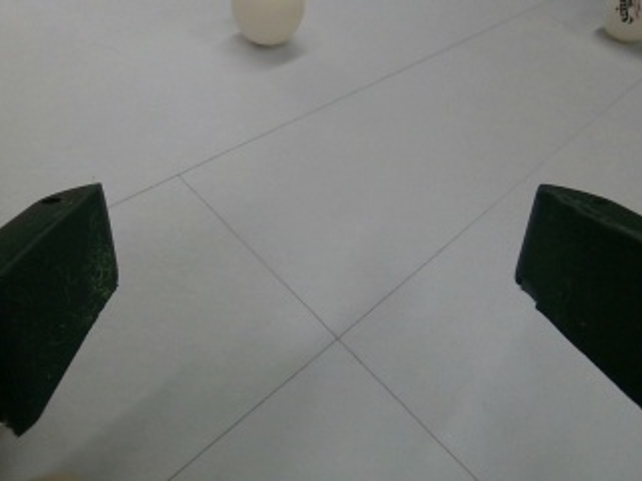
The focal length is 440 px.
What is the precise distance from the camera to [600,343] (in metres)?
0.079

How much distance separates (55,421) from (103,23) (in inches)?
8.55

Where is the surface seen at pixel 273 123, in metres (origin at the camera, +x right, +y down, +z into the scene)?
(-0.022, -0.054, 0.201)

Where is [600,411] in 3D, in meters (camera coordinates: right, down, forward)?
(0.085, 0.052, 0.138)

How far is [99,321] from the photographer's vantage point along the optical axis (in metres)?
0.127

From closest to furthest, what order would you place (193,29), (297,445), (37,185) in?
(297,445) → (37,185) → (193,29)

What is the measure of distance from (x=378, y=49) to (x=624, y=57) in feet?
0.573

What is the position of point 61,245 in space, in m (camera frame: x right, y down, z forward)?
(-0.044, 0.001, 0.070)

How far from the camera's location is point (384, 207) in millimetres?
178

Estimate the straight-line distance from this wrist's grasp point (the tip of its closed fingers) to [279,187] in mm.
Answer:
71

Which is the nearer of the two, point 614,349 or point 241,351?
point 614,349

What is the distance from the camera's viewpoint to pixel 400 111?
0.224 metres

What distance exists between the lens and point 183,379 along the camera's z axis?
0.396ft

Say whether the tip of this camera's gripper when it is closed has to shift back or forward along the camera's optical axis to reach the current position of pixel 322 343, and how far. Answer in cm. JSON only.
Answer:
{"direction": "forward", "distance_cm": 2.8}

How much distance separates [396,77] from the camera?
0.800ft

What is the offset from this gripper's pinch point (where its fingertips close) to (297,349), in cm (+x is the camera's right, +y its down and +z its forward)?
(-0.4, 3.8, 2.5)

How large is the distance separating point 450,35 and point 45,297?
29.3 centimetres

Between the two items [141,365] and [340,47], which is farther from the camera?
[340,47]

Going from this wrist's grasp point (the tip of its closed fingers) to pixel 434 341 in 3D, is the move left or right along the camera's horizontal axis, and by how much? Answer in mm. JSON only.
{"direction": "right", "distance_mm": 40}

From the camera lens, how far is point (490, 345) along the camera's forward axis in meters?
0.146

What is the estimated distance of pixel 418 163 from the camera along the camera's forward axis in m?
0.199

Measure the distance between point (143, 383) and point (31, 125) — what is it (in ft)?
0.419

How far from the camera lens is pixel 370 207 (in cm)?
17.6

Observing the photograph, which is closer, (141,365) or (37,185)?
(141,365)

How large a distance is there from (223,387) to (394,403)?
1.95 inches

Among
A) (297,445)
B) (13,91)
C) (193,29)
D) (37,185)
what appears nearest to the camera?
(297,445)
